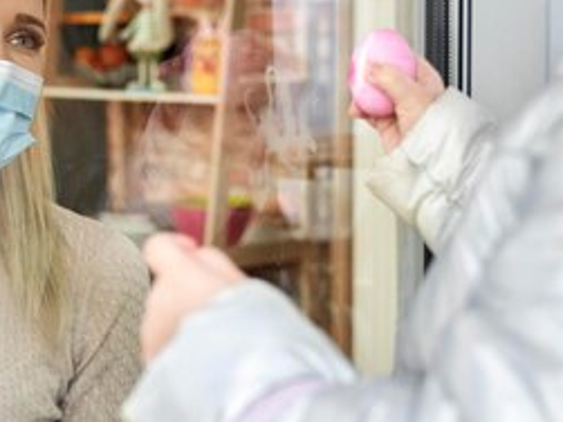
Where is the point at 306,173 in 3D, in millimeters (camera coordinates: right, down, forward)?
(31, -47, 1784)

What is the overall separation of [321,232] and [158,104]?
314 millimetres

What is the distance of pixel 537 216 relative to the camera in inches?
30.3

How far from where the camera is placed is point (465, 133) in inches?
52.8

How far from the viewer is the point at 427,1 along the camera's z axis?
1.69 meters

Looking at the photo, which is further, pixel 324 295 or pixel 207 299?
pixel 324 295

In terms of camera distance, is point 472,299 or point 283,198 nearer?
point 472,299

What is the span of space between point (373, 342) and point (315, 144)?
0.26m

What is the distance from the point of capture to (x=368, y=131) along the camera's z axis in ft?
5.60

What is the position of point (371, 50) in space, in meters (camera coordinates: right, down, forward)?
(0.09, -0.17, 1.46)

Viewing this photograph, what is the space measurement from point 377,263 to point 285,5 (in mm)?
345

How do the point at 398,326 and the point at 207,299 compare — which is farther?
the point at 398,326

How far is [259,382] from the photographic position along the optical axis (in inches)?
31.3

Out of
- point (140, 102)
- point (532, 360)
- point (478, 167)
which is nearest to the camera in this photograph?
point (532, 360)

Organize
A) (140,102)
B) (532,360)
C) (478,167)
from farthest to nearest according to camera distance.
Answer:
(140,102) > (478,167) > (532,360)

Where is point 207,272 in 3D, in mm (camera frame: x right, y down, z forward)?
(-46, 38, 883)

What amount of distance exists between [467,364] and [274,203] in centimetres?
101

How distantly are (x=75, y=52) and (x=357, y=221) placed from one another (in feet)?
1.58

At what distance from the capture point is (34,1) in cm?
138

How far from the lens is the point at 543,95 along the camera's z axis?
33.6 inches

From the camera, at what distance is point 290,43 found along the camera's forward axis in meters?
1.76

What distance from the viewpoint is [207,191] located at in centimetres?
165

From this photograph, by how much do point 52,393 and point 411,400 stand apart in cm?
72
